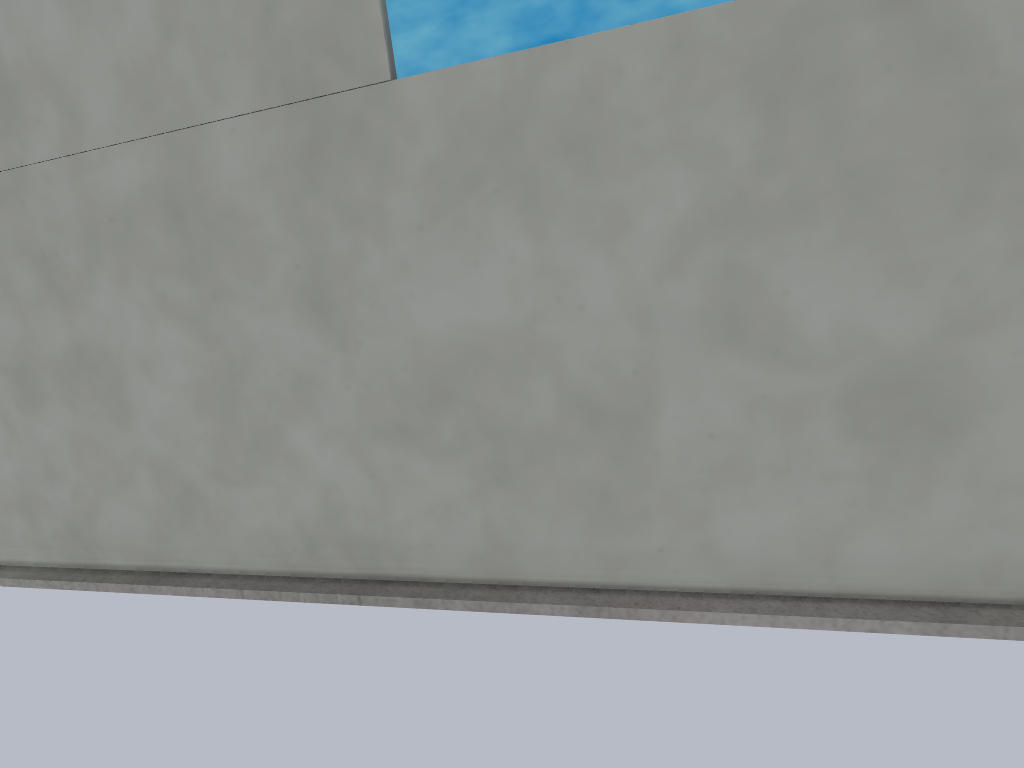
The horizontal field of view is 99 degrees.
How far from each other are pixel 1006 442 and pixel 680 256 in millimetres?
1133

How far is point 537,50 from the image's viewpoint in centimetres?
135.4

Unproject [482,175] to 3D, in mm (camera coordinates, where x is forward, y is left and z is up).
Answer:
(1471, 98, 694)

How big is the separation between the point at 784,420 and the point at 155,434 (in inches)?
101.95

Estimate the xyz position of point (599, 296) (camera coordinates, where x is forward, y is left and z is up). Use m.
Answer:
(1.486, -0.294, 0.294)

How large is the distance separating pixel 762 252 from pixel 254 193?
178.0cm

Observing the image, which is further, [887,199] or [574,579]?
[574,579]

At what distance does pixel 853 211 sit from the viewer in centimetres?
128.8

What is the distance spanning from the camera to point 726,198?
4.413 ft

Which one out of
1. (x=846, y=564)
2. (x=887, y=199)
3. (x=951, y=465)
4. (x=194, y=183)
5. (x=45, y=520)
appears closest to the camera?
(x=887, y=199)

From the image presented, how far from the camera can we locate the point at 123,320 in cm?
190.5

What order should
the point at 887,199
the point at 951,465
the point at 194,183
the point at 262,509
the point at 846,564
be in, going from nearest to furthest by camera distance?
1. the point at 887,199
2. the point at 951,465
3. the point at 846,564
4. the point at 194,183
5. the point at 262,509

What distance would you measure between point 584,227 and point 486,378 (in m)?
0.622

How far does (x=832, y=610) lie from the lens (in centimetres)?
151.1

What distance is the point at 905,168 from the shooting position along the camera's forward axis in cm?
124.0

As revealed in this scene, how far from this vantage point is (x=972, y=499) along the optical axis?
1402 mm

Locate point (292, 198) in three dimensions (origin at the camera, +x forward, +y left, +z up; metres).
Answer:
(1.623, 0.806, 0.681)

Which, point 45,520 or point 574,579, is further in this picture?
point 45,520

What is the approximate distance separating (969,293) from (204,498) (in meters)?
2.960

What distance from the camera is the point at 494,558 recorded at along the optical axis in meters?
1.809

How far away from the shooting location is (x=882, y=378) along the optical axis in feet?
4.506

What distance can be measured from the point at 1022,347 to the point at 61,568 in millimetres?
4177

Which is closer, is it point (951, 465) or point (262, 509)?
point (951, 465)
